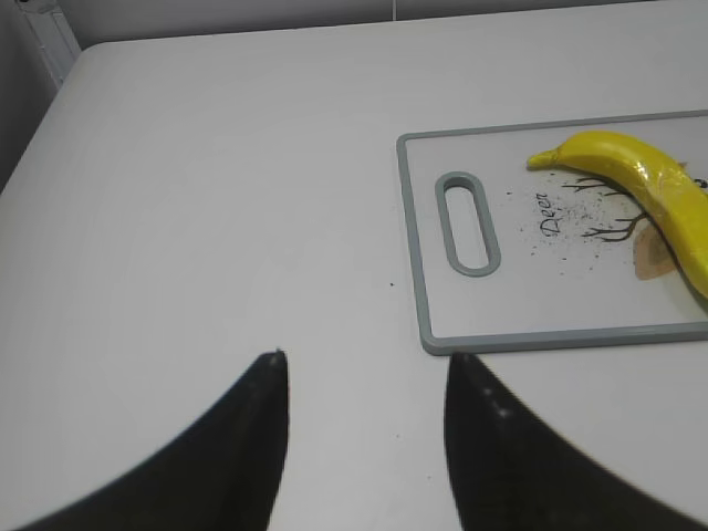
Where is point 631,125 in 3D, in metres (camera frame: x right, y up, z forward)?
(0.245, 0.111, 0.491)

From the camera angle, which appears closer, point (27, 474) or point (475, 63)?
point (27, 474)

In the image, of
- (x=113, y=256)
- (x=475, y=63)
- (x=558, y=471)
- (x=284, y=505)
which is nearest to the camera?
(x=558, y=471)

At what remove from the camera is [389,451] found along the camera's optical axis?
0.330 meters

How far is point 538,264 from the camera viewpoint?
0.401 m

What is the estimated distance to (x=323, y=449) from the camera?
0.333 m

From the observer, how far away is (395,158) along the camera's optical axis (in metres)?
0.492

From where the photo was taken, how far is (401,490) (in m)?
0.316

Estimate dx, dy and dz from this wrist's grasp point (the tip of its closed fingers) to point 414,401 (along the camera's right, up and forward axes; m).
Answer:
(0.034, -0.065, 0.228)

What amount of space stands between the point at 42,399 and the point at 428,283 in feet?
0.902

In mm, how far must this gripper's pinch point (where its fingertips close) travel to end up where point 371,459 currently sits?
228

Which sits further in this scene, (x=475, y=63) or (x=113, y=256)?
(x=475, y=63)

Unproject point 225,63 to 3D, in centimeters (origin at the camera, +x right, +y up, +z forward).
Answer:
(-14.8, 20.7, 61.0)

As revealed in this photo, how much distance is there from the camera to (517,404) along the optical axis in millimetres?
95

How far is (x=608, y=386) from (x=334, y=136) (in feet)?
1.038

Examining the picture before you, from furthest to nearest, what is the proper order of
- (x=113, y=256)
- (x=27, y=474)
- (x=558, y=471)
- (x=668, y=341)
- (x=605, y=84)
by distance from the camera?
(x=605, y=84) > (x=113, y=256) > (x=668, y=341) > (x=27, y=474) > (x=558, y=471)

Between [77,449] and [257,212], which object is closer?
[77,449]

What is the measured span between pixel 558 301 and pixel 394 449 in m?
0.153

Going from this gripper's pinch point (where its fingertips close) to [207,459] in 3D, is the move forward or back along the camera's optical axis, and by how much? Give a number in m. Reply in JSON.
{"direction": "back", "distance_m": 0.044}

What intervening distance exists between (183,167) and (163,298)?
146mm

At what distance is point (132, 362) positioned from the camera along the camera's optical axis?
379mm

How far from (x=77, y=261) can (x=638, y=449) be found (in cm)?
42.2

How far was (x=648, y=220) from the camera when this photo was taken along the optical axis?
1.377 feet

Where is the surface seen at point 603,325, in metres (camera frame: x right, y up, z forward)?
(0.165, -0.051, 0.366)

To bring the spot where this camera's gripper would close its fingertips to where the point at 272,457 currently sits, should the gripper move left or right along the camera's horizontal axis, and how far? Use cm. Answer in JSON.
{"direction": "left", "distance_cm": 1.8}

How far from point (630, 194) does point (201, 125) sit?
395mm

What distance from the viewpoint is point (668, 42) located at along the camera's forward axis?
576mm
